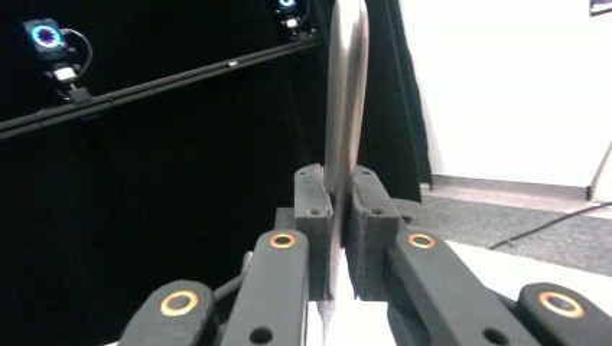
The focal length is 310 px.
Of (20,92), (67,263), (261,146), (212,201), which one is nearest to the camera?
(20,92)

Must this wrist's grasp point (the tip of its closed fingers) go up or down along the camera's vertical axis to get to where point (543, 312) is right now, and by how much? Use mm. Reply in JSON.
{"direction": "down", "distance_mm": 17}

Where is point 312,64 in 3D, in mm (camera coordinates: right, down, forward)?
(34, -525, 1516)

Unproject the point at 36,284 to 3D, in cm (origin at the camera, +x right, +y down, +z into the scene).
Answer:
(-84.3, 35.3, 97.8)

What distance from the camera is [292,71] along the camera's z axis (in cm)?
151.7

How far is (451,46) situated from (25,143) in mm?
1826

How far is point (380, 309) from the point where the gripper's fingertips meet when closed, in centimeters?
38.4

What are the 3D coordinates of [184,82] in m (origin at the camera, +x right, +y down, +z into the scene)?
(-0.445, -0.329, 1.147)

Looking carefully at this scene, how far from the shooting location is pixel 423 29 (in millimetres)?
1682

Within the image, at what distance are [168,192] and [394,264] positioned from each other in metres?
1.259

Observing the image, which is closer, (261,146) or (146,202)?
(146,202)

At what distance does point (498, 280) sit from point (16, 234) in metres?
1.245

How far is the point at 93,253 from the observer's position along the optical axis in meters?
1.066

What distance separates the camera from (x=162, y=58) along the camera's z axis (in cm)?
113.9

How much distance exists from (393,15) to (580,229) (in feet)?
4.214

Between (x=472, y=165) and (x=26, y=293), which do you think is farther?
(x=472, y=165)

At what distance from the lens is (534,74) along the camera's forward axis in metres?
1.429

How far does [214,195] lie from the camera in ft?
4.367

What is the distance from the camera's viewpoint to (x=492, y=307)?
0.172 feet

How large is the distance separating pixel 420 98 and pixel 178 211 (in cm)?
146.4

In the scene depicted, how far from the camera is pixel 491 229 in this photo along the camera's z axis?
148.3 cm

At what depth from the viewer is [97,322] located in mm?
1091

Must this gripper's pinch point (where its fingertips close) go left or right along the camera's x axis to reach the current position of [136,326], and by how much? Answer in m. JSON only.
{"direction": "left", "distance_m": 0.036}

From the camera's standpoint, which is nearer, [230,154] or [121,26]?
[121,26]

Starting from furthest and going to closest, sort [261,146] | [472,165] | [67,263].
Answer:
[472,165] > [261,146] > [67,263]

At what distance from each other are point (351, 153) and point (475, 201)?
190.4 cm

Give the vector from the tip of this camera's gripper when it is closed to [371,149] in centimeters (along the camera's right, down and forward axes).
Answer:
(32.6, -12.5, 147.9)
